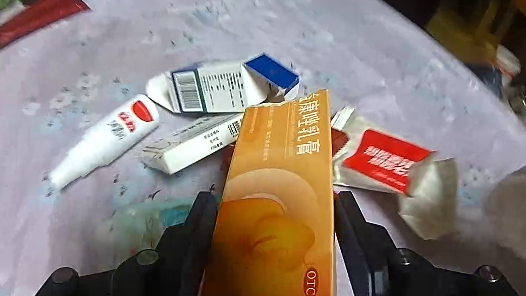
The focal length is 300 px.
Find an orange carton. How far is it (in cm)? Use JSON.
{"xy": [271, 266], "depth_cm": 8.8}
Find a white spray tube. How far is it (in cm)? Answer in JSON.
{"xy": [135, 119], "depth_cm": 20.0}
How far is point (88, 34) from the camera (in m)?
0.315
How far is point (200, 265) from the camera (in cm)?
8.5
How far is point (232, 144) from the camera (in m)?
0.207
